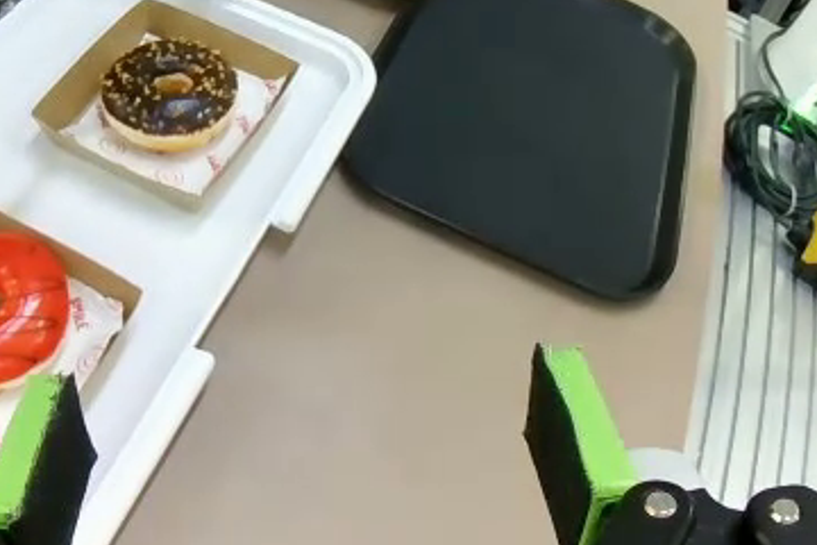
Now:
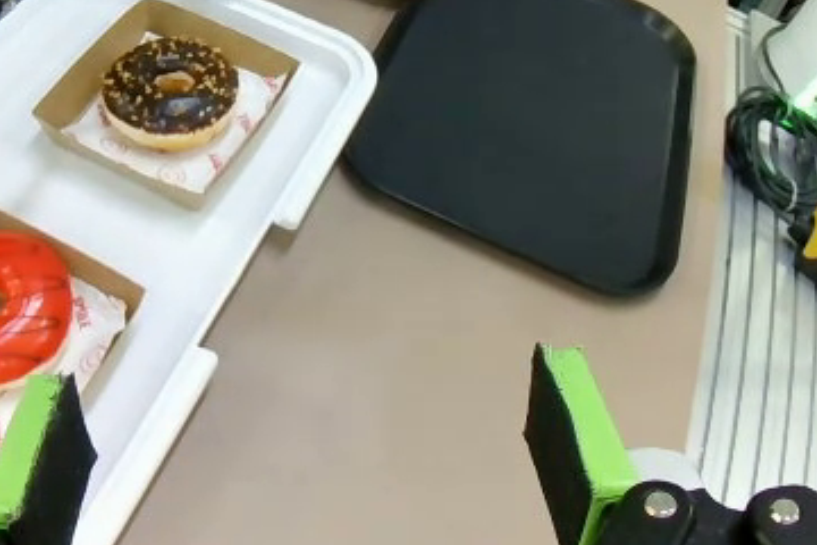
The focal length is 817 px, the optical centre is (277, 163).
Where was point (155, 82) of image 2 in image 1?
[154, 84]
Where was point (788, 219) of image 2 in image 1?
[787, 223]
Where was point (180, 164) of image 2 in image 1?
[178, 165]
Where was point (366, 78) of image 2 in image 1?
[365, 80]
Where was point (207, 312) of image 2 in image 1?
[205, 313]
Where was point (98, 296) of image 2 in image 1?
[96, 297]
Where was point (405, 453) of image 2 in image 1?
[401, 455]
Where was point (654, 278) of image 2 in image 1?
[653, 281]
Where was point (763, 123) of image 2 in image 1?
[763, 128]
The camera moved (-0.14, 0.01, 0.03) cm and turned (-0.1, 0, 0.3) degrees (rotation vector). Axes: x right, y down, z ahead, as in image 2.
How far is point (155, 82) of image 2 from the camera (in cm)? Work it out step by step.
Match in image 1: (154, 84)
Lens distortion: small
Corrected for the turn = (154, 84) rotated by (0.1, 0, -0.3) degrees = (154, 83)
Parallax in x = 154 - 155 = -1 px, too small to triangulate
Depth by eye ~ 54.2 cm
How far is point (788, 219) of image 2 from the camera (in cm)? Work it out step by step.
Match in image 1: (787, 223)
Lens distortion: too large to triangulate
Depth by eye ~ 67.0 cm
